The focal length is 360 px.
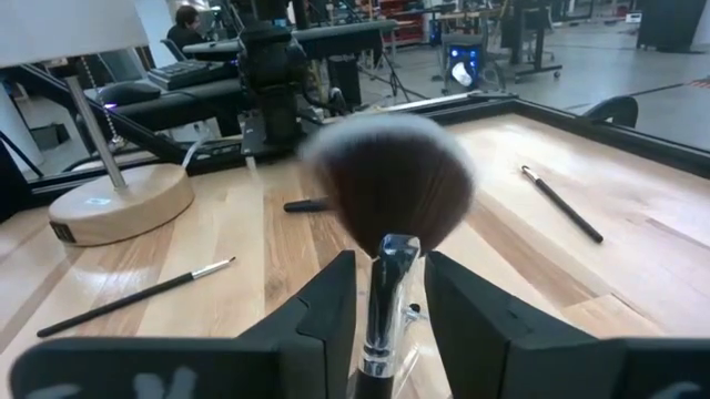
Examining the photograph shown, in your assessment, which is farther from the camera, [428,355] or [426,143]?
[428,355]

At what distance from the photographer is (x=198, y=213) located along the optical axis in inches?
15.42

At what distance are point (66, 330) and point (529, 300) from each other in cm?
31.5

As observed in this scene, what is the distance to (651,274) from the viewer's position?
22.9 cm

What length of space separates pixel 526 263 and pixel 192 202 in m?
0.36

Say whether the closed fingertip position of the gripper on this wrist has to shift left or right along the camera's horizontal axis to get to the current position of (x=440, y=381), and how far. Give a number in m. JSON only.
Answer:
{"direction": "right", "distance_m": 0.033}

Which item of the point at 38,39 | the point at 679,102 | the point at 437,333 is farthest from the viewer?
the point at 679,102

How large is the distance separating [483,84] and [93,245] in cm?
337.1

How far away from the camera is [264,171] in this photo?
0.48 m

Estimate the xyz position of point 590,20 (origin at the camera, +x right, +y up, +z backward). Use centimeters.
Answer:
(304.9, 235.6, -463.5)

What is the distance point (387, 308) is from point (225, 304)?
19.3 centimetres

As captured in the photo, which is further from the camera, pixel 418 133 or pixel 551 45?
pixel 551 45

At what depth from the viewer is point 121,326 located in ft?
0.82

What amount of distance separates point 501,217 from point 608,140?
0.21m

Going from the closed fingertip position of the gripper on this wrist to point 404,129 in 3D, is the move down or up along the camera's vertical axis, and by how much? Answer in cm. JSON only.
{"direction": "up", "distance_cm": 3.9}

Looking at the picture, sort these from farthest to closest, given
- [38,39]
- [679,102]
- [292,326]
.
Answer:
[679,102], [38,39], [292,326]

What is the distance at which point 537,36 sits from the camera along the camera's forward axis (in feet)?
13.73

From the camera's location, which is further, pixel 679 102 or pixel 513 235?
pixel 679 102

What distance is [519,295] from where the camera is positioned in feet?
0.75

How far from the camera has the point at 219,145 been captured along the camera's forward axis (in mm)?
539

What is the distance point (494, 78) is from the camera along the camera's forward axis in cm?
332.2

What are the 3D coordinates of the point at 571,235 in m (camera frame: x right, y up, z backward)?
(0.166, -0.026, -0.276)

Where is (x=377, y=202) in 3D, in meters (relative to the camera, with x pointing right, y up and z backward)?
(0.006, 0.000, -0.100)

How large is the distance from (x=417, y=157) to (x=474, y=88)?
3.42m

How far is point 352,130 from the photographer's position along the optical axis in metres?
0.10

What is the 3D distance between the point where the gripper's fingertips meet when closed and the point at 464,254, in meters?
0.18

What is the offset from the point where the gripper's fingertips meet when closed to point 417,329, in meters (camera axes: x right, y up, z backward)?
(0.026, -0.058, -0.105)
